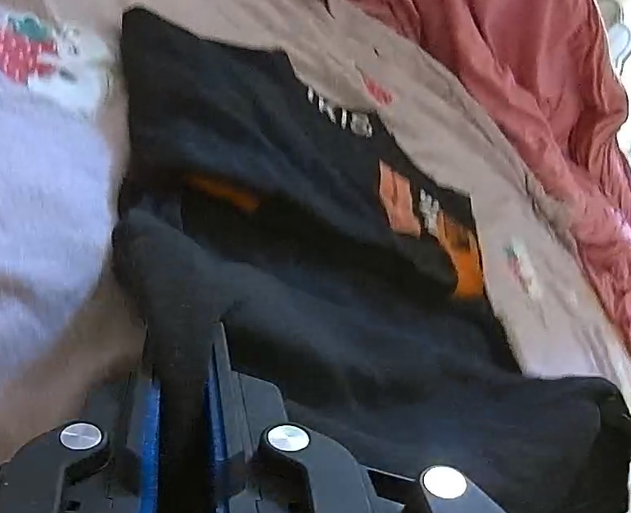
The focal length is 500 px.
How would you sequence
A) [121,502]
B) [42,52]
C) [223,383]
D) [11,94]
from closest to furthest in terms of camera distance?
[121,502], [223,383], [11,94], [42,52]

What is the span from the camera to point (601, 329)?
778 millimetres

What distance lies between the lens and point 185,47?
312 millimetres

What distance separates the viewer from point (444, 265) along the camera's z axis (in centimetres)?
41.9

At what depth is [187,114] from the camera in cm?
28.1

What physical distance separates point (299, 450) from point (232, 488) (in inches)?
0.48

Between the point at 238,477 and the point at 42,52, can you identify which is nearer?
the point at 238,477

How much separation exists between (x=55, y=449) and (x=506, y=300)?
1.760 feet

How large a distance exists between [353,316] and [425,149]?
35.3 cm

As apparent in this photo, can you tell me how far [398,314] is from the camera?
0.35 metres

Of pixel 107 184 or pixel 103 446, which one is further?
pixel 107 184

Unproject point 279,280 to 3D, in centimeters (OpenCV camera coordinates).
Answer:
(-2.0, 1.3, 27.8)

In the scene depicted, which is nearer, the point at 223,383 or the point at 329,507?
the point at 329,507

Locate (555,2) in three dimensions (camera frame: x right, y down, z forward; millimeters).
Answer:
(471, -435, 770)

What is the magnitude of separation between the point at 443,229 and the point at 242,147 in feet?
0.78

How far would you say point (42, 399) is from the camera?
0.521 ft

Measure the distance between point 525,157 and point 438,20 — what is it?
0.28m

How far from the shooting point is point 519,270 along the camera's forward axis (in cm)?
61.9

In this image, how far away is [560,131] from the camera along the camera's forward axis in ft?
3.37

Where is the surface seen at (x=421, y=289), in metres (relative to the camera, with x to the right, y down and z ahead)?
(0.083, 0.026, 0.385)

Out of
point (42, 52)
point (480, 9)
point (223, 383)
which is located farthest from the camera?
point (480, 9)

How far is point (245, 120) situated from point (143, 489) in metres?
0.27

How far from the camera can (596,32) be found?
839 millimetres
